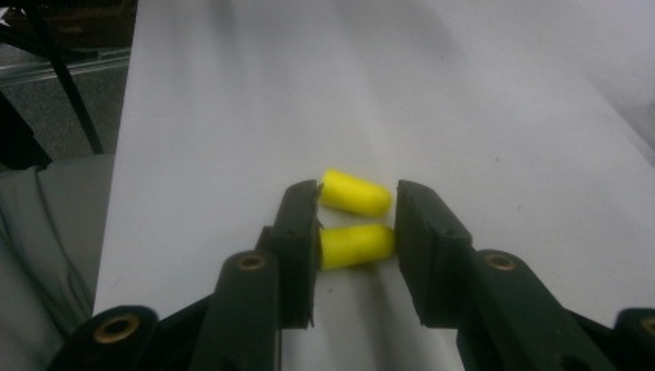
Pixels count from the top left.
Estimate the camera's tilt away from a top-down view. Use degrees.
31°.
